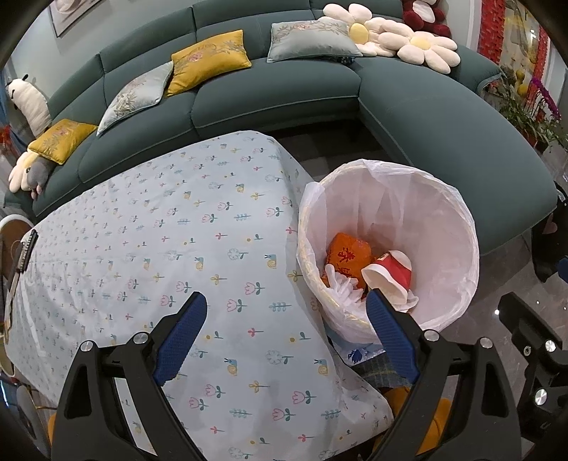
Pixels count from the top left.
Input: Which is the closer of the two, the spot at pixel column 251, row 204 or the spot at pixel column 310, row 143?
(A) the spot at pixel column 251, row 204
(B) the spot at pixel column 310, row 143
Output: (A) the spot at pixel column 251, row 204
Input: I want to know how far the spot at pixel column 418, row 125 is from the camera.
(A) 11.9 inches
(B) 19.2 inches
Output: (B) 19.2 inches
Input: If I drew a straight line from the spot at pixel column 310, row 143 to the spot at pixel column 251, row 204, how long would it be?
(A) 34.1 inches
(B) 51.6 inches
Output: (A) 34.1 inches
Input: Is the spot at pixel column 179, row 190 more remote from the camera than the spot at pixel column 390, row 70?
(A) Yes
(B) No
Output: (B) No
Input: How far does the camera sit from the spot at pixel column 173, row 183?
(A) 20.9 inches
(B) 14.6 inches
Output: (B) 14.6 inches
